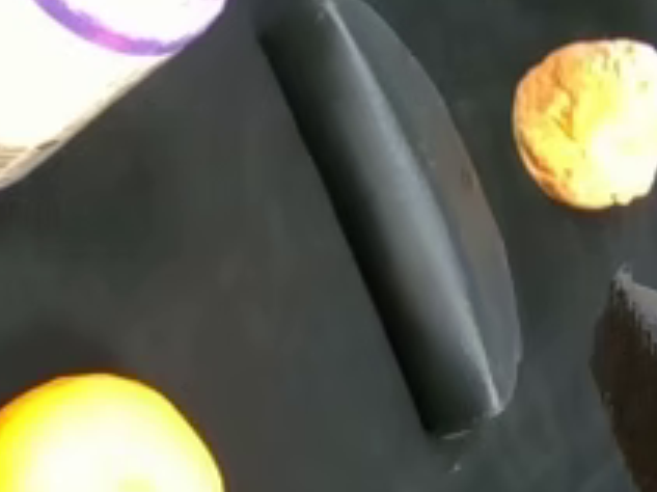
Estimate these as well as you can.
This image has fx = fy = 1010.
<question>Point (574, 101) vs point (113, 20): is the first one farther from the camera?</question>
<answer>Yes.</answer>
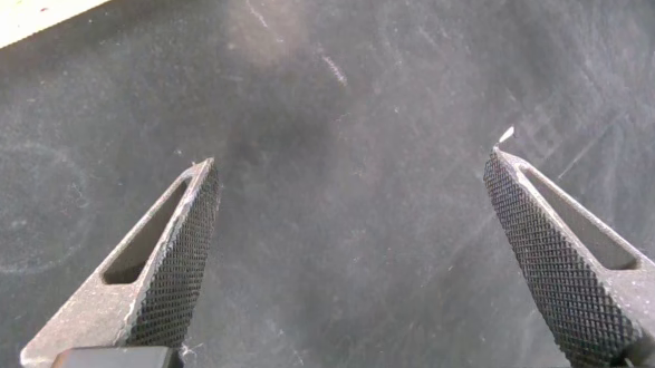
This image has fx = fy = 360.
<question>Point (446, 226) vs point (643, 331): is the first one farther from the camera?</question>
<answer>Yes.</answer>
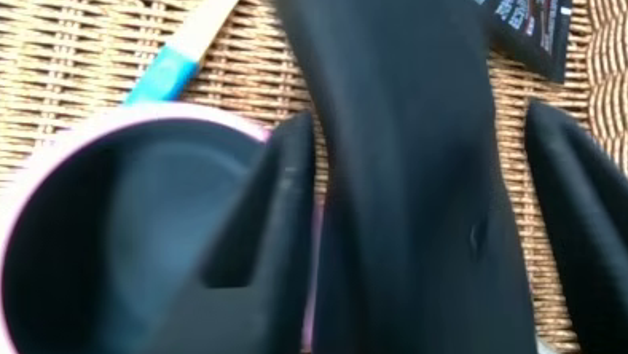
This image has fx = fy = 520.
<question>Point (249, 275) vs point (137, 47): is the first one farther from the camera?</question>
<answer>No.</answer>
